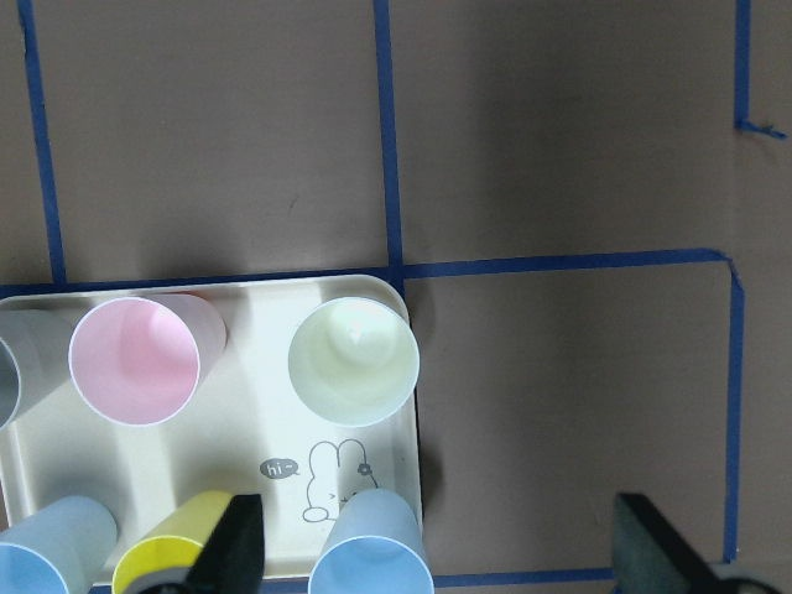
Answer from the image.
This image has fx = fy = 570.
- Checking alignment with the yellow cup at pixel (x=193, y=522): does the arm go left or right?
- Left
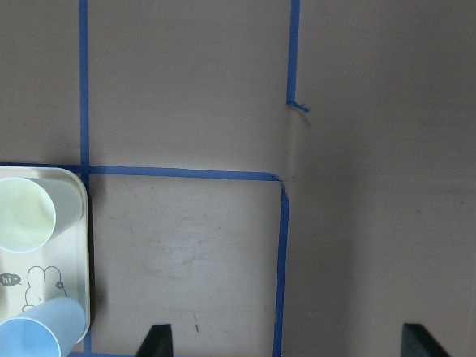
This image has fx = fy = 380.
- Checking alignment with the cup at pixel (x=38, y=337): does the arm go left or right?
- Left
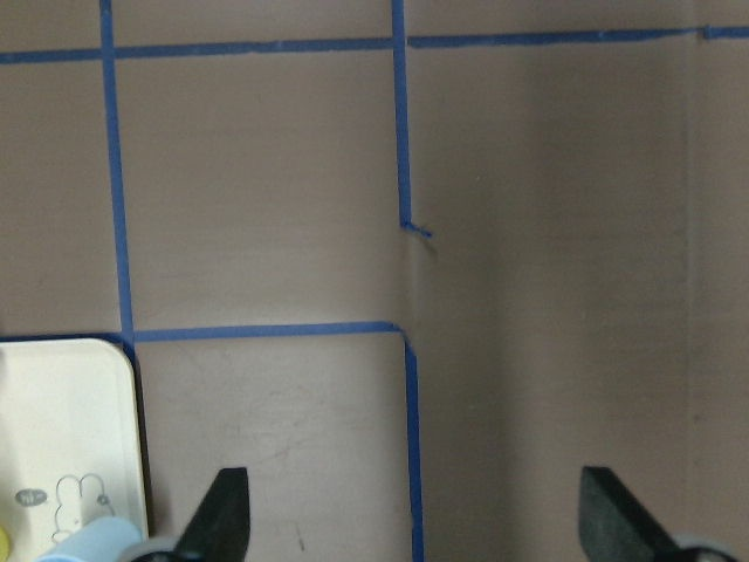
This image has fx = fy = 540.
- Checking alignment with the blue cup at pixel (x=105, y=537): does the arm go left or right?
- Left
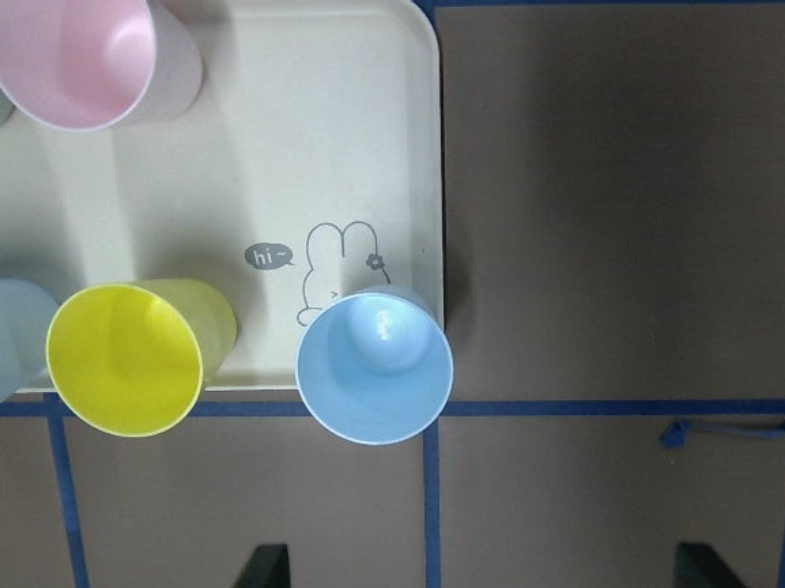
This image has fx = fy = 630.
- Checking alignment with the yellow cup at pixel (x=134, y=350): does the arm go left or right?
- Left
